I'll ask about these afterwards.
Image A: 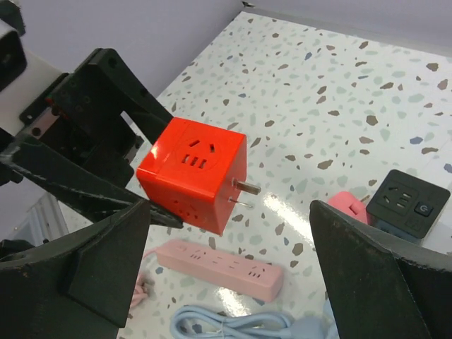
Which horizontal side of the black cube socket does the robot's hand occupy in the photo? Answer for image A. left
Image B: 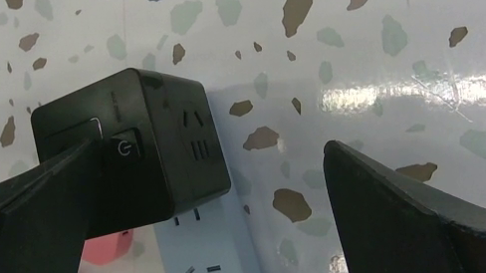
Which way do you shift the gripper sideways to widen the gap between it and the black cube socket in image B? right
